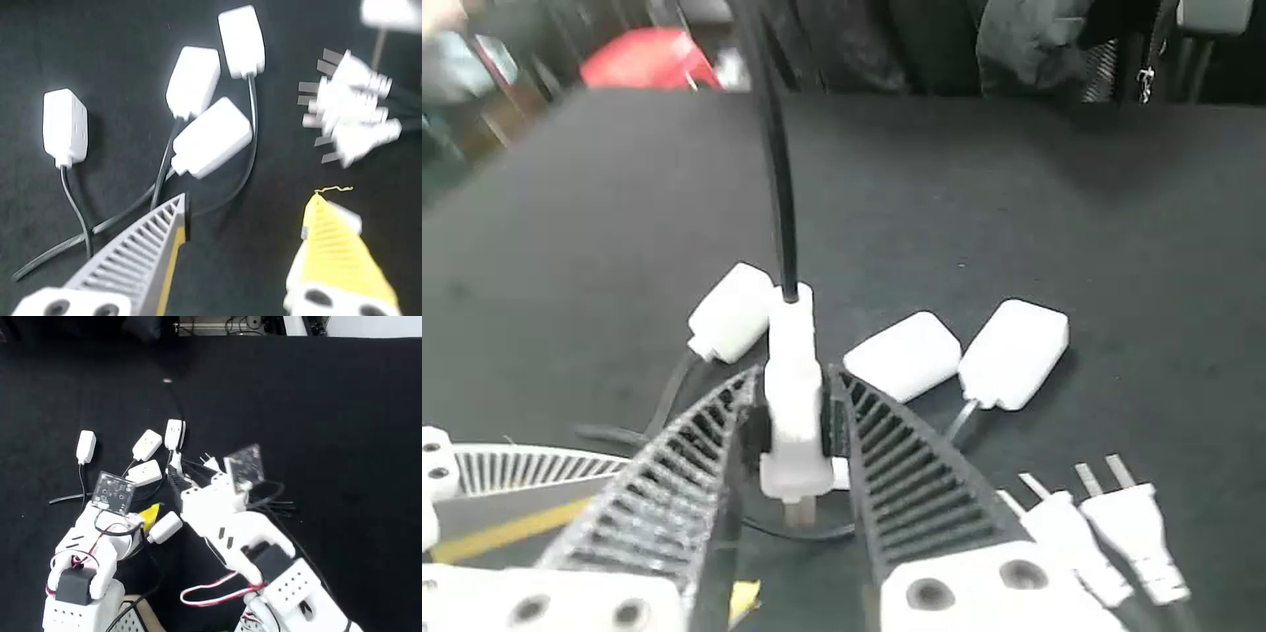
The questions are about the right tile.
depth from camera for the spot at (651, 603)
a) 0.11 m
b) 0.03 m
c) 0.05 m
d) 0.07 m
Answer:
d
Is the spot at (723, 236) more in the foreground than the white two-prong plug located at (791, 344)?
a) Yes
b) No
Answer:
b
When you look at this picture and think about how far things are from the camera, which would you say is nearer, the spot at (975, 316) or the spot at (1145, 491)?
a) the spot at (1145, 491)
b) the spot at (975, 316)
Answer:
a
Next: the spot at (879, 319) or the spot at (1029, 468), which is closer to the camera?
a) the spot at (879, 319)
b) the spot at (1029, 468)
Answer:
b
